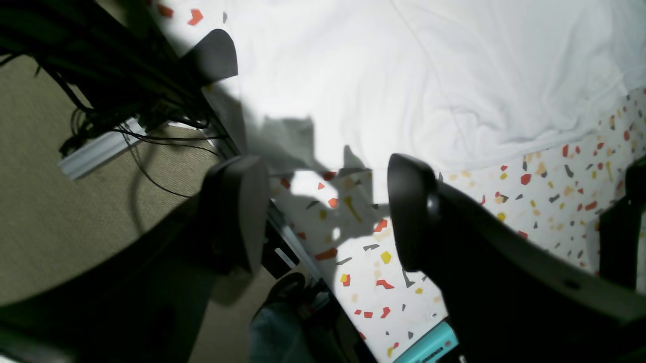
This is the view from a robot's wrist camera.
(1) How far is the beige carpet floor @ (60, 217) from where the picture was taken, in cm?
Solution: Its depth is about 83.0 cm.
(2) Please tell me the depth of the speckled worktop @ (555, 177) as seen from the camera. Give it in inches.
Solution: Estimated at 12.3 in.
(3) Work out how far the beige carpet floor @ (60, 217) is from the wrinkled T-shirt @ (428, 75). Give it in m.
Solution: About 1.083 m, straight-line.
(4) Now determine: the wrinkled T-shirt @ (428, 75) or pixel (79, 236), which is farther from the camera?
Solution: Pixel (79, 236) is the more distant one.
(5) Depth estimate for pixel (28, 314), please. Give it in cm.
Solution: Roughly 4.4 cm from the viewpoint.
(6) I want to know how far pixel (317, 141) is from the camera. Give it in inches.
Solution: It's about 9.2 in away.
